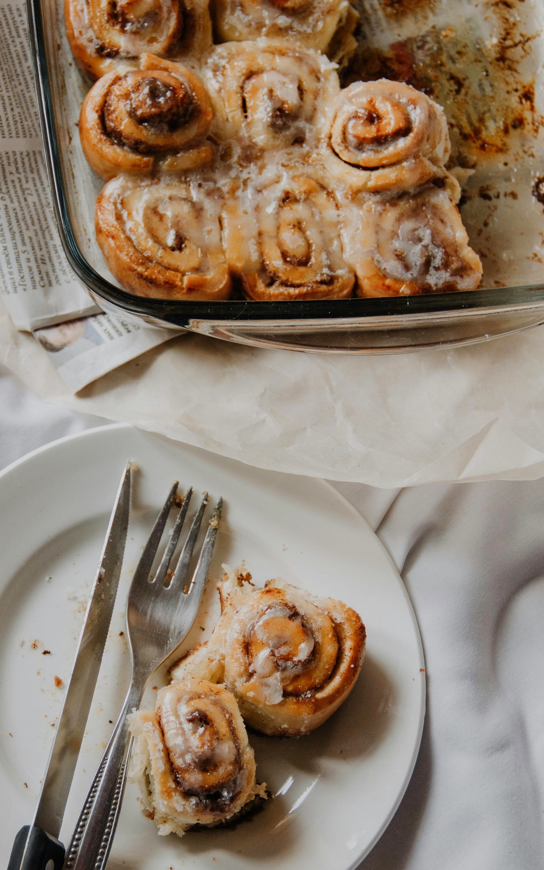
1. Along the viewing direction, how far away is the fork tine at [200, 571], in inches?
16.6 inches
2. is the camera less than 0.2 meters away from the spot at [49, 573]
No
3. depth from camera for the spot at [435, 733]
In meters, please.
0.424 meters
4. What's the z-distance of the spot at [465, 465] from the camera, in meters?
0.432 meters
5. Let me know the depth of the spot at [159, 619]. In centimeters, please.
41.4 centimeters
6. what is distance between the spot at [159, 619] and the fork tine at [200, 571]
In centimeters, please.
2.4 centimeters
